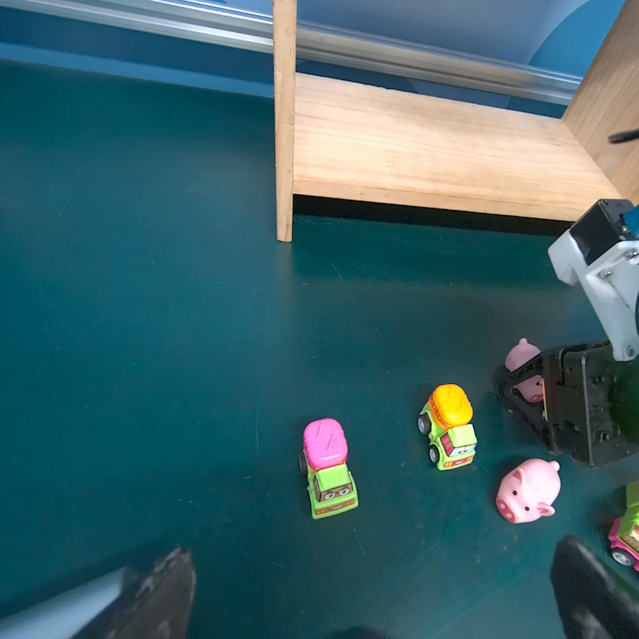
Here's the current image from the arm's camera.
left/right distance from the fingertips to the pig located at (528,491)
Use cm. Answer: right by 10.8 cm
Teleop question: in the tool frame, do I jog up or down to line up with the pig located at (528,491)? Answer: down
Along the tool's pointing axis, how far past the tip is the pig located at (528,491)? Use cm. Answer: 11.2 cm
